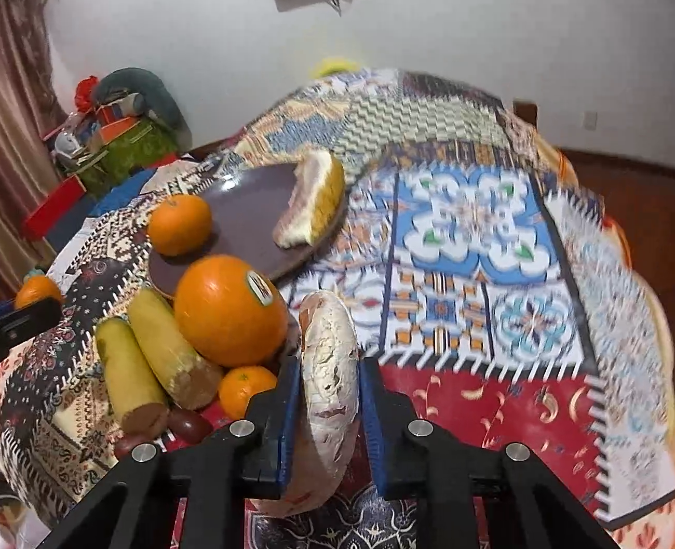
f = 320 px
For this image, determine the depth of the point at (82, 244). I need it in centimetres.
40.1 centimetres
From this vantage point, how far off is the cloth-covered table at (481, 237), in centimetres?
23.6 centimetres
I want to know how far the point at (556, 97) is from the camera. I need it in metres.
1.089 metres
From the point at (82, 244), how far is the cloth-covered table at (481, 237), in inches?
21.7 inches
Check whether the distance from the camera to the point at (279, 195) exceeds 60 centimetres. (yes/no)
no
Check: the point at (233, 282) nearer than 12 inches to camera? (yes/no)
yes
